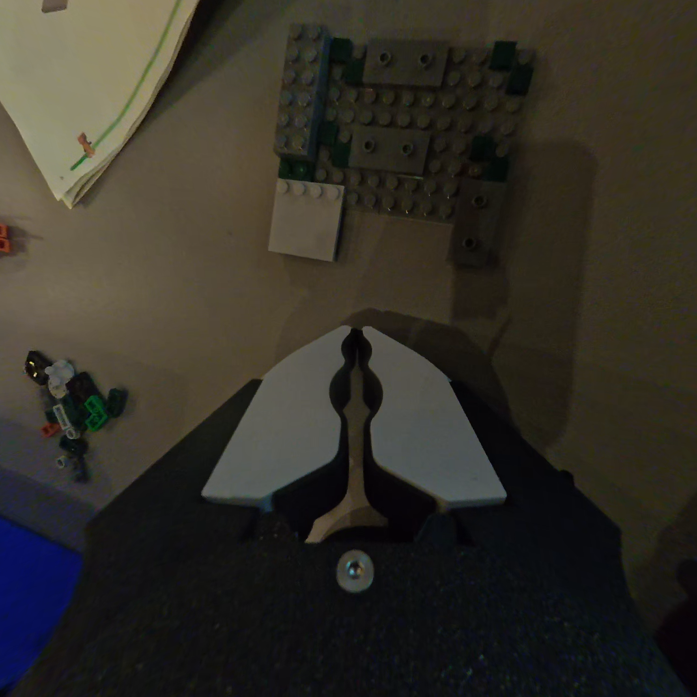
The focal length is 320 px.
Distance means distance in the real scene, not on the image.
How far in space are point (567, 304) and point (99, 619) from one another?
159 millimetres

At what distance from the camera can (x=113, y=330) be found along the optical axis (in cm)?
19.0

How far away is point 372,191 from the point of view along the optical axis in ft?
0.456

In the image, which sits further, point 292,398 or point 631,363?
point 631,363

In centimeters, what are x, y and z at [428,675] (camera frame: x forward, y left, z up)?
(3.9, -1.0, -4.1)

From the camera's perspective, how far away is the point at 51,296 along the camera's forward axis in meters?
0.199

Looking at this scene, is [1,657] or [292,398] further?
[1,657]

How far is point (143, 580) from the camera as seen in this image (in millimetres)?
52

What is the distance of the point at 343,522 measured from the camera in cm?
16.4

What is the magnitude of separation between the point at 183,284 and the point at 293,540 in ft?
0.515

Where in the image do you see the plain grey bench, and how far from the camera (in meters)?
(596, 260), 0.121 meters

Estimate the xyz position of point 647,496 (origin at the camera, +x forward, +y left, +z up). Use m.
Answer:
(0.125, -0.123, -0.061)

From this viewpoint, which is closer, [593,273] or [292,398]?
[292,398]

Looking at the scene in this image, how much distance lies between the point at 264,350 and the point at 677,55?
198mm

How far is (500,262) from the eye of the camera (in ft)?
0.430

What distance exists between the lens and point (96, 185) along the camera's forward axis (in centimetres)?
18.2

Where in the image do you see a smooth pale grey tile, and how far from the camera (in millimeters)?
[305,227], 146 millimeters

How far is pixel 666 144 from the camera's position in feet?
0.365

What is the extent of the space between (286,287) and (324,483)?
110 millimetres
